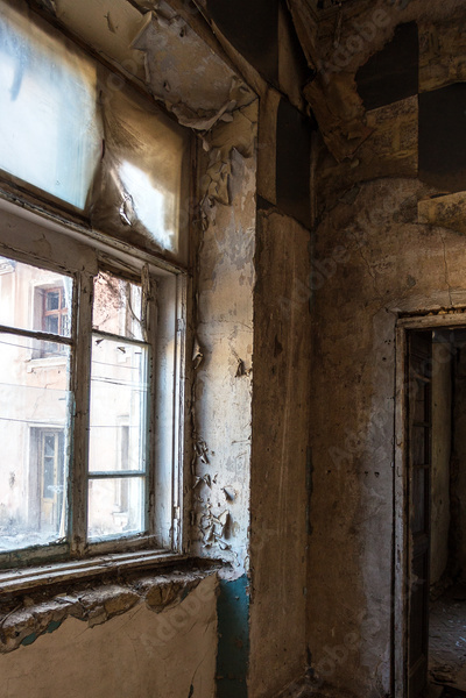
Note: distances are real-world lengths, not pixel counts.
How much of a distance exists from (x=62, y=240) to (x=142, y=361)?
2.13 ft

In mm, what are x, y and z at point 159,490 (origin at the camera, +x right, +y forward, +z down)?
(-357, 2641, 692)

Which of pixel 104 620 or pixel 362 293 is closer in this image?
pixel 104 620

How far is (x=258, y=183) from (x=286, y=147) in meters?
0.40

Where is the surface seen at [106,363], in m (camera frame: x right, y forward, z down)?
(-0.55, 2.49, 0.08)

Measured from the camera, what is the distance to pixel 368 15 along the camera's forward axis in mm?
3172

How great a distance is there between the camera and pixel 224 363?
8.80 ft

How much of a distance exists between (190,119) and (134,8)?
1.85 ft

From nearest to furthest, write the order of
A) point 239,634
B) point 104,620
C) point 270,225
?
point 104,620, point 239,634, point 270,225

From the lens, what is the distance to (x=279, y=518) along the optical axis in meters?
2.69

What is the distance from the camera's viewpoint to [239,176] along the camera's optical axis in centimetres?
281

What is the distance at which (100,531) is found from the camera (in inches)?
92.6

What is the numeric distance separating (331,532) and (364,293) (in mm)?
1271

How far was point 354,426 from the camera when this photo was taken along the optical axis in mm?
2867

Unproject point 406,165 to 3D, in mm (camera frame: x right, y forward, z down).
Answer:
(869, 2941, -891)

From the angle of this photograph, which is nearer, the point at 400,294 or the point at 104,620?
the point at 104,620

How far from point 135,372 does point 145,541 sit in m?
0.79

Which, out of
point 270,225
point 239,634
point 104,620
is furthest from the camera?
point 270,225

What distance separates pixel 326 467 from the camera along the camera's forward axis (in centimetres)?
292

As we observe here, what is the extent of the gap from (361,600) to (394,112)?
2503 mm

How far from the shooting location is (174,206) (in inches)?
111

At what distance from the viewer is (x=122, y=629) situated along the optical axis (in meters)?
2.01
